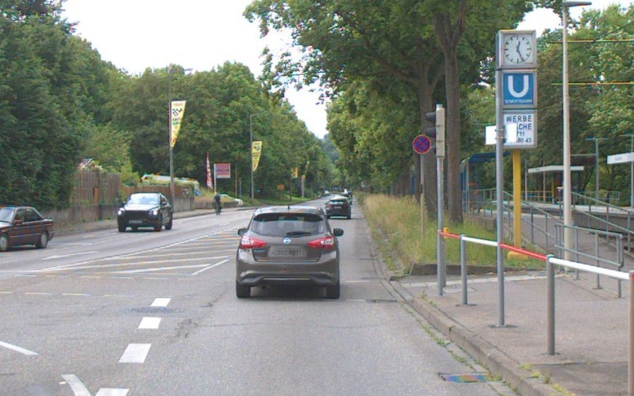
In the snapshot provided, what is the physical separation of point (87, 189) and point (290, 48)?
2879 centimetres

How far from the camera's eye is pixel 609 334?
12.0m

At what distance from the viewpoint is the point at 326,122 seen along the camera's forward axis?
75.0 m

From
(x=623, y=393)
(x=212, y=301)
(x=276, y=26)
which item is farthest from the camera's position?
(x=276, y=26)

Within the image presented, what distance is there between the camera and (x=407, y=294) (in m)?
19.4

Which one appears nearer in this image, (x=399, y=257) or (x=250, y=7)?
(x=399, y=257)

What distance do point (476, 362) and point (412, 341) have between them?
1.73m

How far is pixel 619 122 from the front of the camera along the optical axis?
77.4m

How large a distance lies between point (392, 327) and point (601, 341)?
3.62 metres

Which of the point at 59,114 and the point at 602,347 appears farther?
the point at 59,114

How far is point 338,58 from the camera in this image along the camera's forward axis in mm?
34206

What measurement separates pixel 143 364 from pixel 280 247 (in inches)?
270

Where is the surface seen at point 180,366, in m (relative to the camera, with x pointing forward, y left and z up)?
(10.63, 1.34, -1.58)

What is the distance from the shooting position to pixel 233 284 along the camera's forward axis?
21.6 meters

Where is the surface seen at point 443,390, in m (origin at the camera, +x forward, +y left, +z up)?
(9.38, -1.09, -1.58)

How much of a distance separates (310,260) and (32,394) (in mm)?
8790

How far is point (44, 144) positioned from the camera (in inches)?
1947

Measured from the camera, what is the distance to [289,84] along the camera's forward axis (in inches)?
1492

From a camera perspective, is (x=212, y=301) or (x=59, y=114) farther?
(x=59, y=114)

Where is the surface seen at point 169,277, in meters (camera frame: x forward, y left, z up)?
(23.35, 3.17, -1.63)

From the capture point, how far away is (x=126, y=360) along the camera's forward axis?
36.2 ft

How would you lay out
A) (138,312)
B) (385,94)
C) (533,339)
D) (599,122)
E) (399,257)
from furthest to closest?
(599,122)
(385,94)
(399,257)
(138,312)
(533,339)

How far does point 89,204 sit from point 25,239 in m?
28.3
